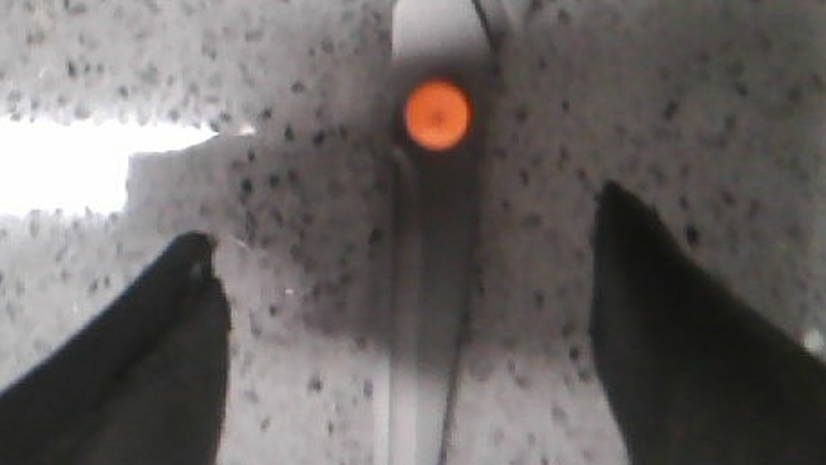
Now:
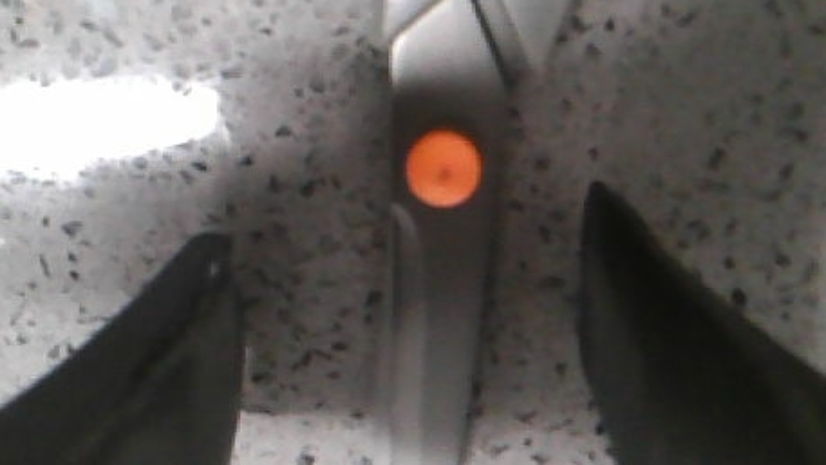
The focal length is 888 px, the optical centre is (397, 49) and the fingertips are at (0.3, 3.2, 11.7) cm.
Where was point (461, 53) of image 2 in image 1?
[452, 16]
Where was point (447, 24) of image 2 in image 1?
out of view
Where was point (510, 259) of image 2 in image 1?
[495, 199]
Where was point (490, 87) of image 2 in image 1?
[477, 46]
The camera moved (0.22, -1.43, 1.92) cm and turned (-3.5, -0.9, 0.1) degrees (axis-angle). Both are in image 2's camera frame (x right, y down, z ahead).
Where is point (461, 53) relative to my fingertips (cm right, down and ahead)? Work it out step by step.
Match in image 1: (452, 16)
Lens distortion: small
Without the rotation = (452, 16) rotated by (3.5, 0.9, -0.1) degrees = (466, -39)
Shift in y = -39 - 53 = -92 px
Pixels from centre = -39 - 49 = -88 px
Depth = (focal length * move down - pixels from centre * move ahead) / shift = (888 * (-1.43) - (-88) * 1.92) / (-92) = (-1269.84 - (-168.96)) / (-92) = -1100.88 / (-92) = 12.0 cm
Right of the camera = (x - centre x) * depth / focal length = (461 - 397) * 12.0 / 888 = 0.9 cm
Down from the camera = (y - centre y) * depth / focal length = (53 - 49) * 12.0 / 888 = 0.1 cm
Offset = (right, down, depth) - fingertips = (0.9, 0.1, 12.0) - (0.3, 3.2, 11.7) = (0.6, -3.1, 0.3) cm
Is that point where the fingertips would close? no
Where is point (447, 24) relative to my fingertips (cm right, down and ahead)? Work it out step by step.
Match in image 1: out of view, so can't triangulate
Depth by eye ~ 11.6 cm
Right of the camera = (x - centre x) * depth / focal length = (447 - 397) * 11.6 / 888 = 0.7 cm
Down from the camera = (y - centre y) * depth / focal length = (24 - 49) * 11.6 / 888 = -0.3 cm
Offset = (right, down, depth) - fingertips = (0.7, -0.3, 11.6) - (0.3, 3.2, 11.7) = (0.4, -3.5, -0.1) cm
Is that point where the fingertips would close? no
